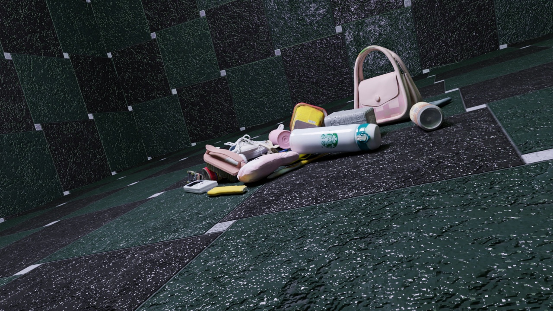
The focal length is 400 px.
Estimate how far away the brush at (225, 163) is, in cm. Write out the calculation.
Opposite edges: (205, 148), (247, 162)
Physical size across the view ≈ 12.4 cm
Size in the image = √((247 − 205)² + (162 − 148)²) = 44 px
Distance from the camera = focal length × physical size / size in the image = 400 × 12.4 / 44 = 112.7 cm
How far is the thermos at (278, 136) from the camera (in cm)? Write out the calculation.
Opposite edges: (281, 123), (281, 148)
Physical size across the view ≈ 9.1 cm
Size in the image = 148 − 123 = 25 px
Distance from the camera = focal length × physical size / size in the image = 400 × 9.1 / 25 = 145.6 cm
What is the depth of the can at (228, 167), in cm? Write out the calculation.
Opposite edges: (204, 154), (240, 169)
Physical size across the view ≈ 11.7 cm
Size in the image = √((240 − 204)² + (169 − 154)²) = 39 px
Distance from the camera = focal length × physical size / size in the image = 400 × 11.7 / 39 = 120.0 cm
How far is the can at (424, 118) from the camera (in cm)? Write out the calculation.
Opposite edges: (409, 116), (443, 116)
Physical size across the view ≈ 7.9 cm
Size in the image = 443 − 409 = 34 px
Distance from the camera = focal length × physical size / size in the image = 400 × 7.9 / 34 = 92.9 cm
